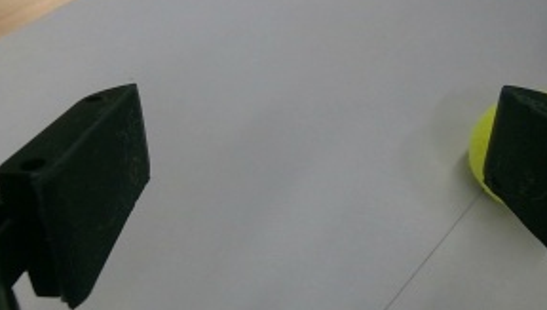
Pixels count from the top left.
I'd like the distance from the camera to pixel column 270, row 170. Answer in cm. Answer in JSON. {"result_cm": 24.9}
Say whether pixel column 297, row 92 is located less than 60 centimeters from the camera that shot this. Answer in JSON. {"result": true}
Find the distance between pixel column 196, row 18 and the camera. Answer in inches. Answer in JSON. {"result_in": 12.0}
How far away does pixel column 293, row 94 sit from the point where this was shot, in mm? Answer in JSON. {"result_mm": 274}
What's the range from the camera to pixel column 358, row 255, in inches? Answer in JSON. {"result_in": 8.9}
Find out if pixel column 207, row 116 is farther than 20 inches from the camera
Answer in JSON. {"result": false}
